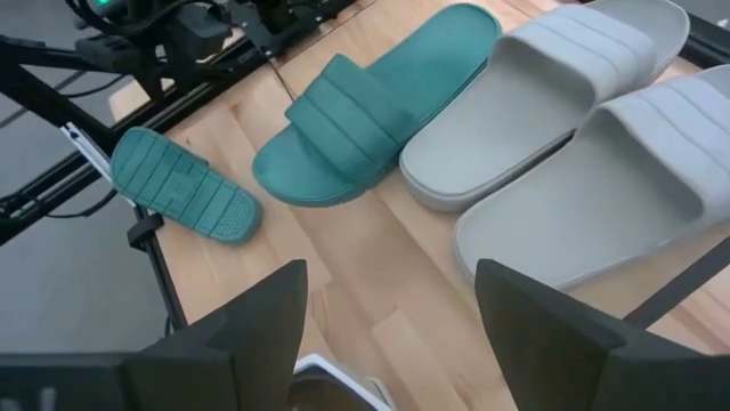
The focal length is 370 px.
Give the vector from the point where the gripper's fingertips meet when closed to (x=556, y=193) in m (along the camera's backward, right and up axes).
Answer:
(-0.155, 0.129, 0.029)

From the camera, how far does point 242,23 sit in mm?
682

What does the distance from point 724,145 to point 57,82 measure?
2.548 ft

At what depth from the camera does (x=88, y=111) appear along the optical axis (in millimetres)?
597

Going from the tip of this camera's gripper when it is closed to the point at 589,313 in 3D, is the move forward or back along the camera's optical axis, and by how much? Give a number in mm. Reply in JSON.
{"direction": "back", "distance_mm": 38}

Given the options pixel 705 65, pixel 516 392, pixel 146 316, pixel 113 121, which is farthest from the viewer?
pixel 146 316

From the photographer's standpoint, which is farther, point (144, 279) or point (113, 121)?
point (144, 279)

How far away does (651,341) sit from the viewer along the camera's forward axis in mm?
61

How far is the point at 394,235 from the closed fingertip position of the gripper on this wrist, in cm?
36.0

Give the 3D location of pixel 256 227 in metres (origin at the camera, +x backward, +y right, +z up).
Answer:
(-0.517, -0.148, -0.028)

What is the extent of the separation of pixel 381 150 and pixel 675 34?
23.7 centimetres

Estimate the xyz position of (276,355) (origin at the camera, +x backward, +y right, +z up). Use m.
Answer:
(-0.076, -0.018, -0.031)

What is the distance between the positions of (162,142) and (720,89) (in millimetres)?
617

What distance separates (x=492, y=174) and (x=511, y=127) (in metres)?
0.05

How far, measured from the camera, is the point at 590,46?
268 millimetres

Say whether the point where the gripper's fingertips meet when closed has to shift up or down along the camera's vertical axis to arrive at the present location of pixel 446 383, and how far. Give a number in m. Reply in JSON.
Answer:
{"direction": "down", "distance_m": 0.166}

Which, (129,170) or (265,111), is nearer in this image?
(129,170)

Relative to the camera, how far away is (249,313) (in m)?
0.07

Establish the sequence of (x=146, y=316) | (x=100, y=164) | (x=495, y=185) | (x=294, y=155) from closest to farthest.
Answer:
1. (x=495, y=185)
2. (x=294, y=155)
3. (x=100, y=164)
4. (x=146, y=316)

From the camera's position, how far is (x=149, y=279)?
5.218 feet

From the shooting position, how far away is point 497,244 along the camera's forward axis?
0.26m

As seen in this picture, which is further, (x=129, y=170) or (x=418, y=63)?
(x=129, y=170)

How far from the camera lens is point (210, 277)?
0.51 metres

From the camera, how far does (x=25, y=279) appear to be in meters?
1.78

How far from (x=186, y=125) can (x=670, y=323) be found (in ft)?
2.40

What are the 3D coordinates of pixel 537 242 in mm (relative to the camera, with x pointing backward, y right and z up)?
(-252, 121, -24)

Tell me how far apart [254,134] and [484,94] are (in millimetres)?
400
